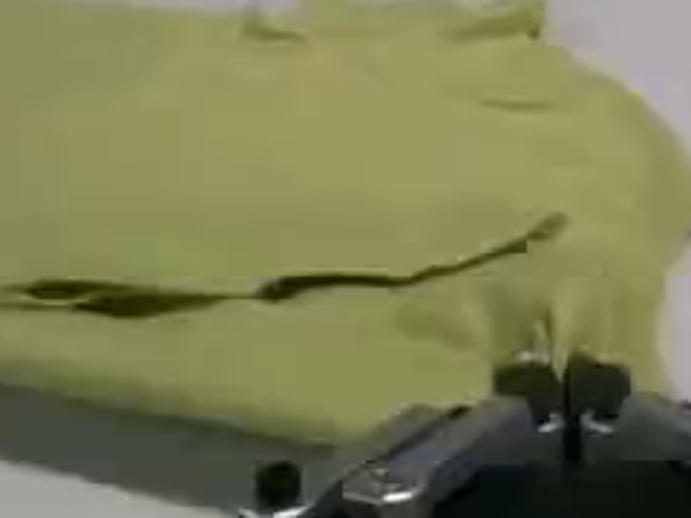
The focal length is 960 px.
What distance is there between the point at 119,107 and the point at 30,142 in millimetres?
42

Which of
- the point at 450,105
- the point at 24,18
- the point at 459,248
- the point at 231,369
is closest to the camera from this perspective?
the point at 231,369

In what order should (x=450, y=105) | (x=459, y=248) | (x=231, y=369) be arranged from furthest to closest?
(x=450, y=105), (x=459, y=248), (x=231, y=369)

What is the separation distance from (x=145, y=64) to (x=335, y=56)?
0.289 ft

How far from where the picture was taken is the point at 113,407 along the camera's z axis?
0.275 metres

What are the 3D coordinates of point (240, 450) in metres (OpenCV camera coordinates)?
(-0.025, 0.048, 0.259)

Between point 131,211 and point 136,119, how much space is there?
0.083 meters

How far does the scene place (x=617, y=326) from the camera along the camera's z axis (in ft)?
0.926

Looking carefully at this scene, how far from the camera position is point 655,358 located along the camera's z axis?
0.890ft

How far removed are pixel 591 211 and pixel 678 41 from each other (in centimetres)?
21.5

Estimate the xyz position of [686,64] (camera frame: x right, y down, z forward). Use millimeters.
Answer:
(179, -102, 474)

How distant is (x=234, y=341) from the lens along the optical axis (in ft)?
0.932

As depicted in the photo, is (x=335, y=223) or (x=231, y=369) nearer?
(x=231, y=369)

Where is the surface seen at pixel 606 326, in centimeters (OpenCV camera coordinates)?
(7.8, 2.1, 28.0)

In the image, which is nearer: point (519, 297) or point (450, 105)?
point (519, 297)

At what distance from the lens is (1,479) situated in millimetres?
256

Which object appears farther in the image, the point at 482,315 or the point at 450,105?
the point at 450,105

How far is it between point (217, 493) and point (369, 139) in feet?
0.605

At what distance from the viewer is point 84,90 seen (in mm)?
446

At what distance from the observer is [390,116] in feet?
1.347

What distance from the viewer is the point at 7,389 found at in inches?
11.18

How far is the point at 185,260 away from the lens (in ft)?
1.044

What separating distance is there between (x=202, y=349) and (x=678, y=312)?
0.475ft
